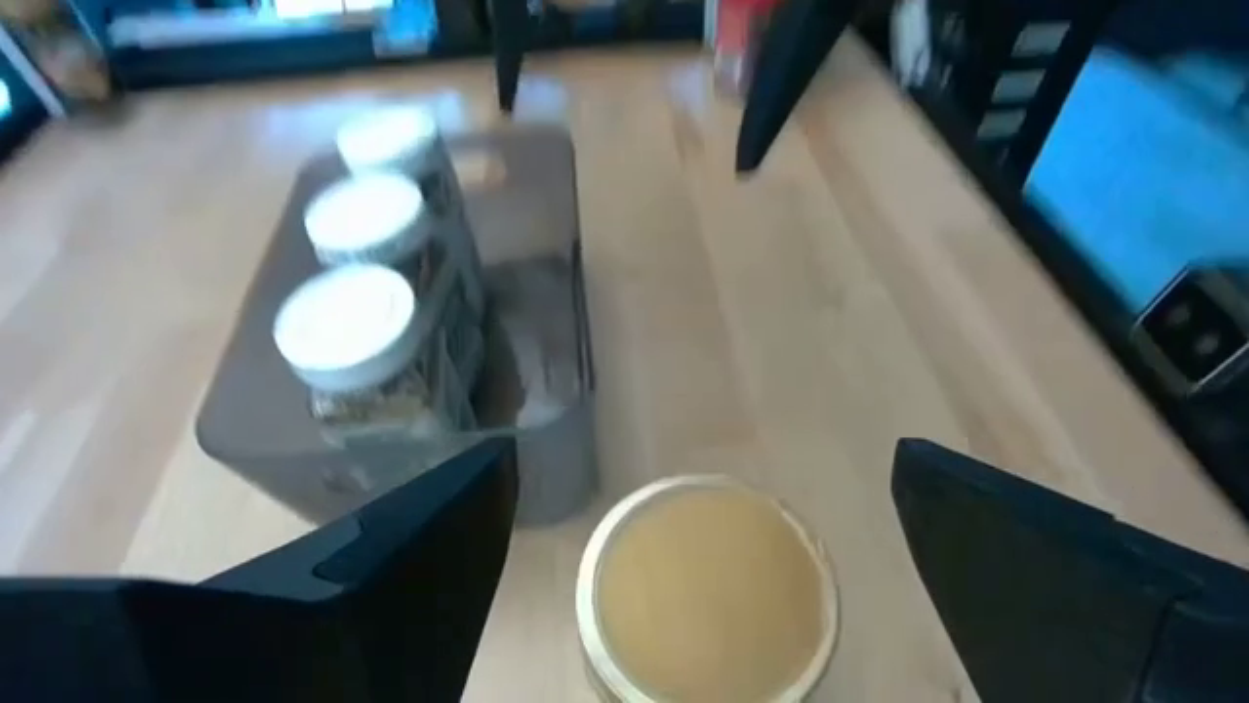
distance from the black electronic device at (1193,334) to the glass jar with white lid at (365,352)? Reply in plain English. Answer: The straight-line distance between the black electronic device at (1193,334) and the glass jar with white lid at (365,352) is 0.342 meters.
